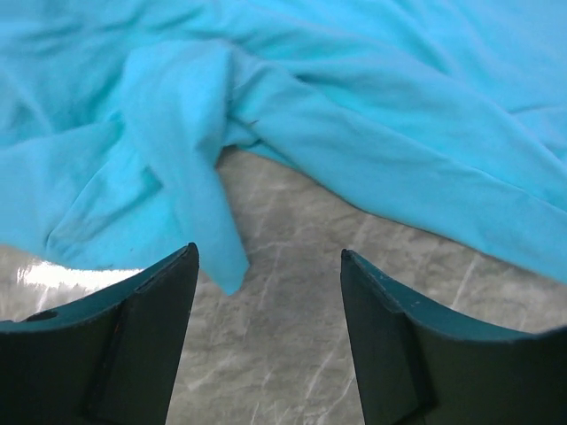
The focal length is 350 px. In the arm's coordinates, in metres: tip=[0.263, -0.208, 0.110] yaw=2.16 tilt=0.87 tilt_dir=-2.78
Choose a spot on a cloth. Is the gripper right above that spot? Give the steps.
Cloth: at (422, 111)
Where the gripper would land: (242, 237)
Offset right in the image ≈ 0.123 m
Offset up in the image ≈ 0.087 m
Image right, in the arm's axes = (cos(yaw), sin(yaw)) = (cos(2.16), sin(2.16)) = (-0.556, 0.831)
Image up, in the arm's axes = (-sin(yaw), cos(yaw)) = (-0.831, -0.556)
Move = offset right × image right + offset up × image up = 0.123 × (-0.556, 0.831) + 0.087 × (-0.831, -0.556) = (-0.141, 0.054) m
New position = tip + move = (0.263, -0.208) + (-0.141, 0.054) = (0.122, -0.154) m
Length of the move = √((-0.141)² + 0.054²) = 0.151 m
Lined up (within 0.02 m)? 0.151 ≥ 0.02, so no
